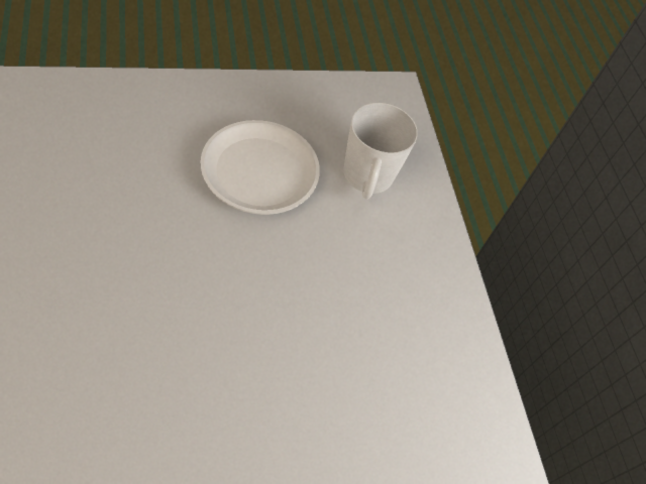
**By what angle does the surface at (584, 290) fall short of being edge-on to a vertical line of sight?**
around 0 deg

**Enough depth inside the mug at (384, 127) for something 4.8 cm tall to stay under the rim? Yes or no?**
yes

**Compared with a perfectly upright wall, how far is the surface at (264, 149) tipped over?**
around 90 deg

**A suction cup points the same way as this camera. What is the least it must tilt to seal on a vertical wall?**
around 55 deg

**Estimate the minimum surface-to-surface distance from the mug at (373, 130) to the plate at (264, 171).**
around 3.0 cm

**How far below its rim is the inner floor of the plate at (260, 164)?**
around 1.1 cm

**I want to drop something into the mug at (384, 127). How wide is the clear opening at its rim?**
around 7.0 cm

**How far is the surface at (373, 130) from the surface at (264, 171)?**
around 13.4 cm

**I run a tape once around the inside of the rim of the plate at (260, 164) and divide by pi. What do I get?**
around 12.4 cm

